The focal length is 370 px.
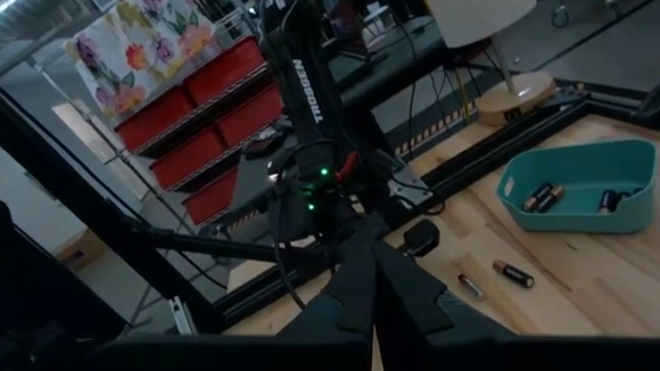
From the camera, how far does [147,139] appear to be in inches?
94.28

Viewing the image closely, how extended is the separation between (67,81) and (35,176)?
3966 mm

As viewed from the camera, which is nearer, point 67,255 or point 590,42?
point 590,42

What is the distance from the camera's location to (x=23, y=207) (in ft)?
10.446

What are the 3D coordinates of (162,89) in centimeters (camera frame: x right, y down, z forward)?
(-101.6, -58.1, 224.4)

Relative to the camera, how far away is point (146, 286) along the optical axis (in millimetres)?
3210

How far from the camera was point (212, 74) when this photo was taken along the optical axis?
7.601 feet

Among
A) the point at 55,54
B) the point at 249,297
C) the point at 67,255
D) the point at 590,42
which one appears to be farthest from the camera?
the point at 55,54

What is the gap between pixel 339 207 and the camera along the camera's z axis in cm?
48.0

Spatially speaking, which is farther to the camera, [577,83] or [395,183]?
[577,83]

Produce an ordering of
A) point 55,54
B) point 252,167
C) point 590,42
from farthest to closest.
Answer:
point 55,54 > point 590,42 > point 252,167

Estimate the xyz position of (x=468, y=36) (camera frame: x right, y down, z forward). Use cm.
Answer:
(23.1, -24.8, 62.0)

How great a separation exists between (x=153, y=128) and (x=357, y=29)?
183.9 centimetres

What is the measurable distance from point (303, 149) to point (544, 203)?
1.055 feet

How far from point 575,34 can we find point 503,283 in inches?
124.02

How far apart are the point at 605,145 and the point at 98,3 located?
484.5cm

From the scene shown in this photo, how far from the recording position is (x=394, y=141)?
2904 mm

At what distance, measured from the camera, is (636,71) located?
2.031 meters

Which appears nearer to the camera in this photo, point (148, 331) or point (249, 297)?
point (249, 297)

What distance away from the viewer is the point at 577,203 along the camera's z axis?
45.6 cm

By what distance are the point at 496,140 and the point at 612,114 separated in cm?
16.4

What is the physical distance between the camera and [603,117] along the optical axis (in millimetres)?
562

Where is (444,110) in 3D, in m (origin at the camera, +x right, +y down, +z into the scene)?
(0.881, -0.573, 2.856)
